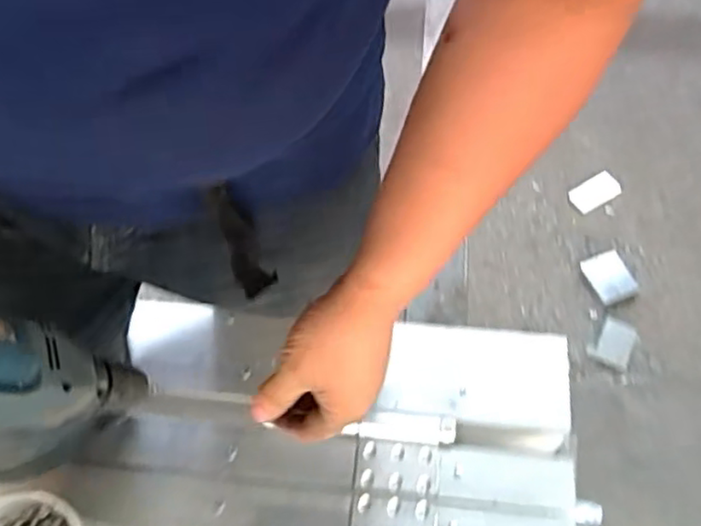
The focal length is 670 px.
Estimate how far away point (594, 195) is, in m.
1.402
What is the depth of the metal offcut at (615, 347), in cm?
124.6
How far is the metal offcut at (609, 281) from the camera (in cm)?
131.5
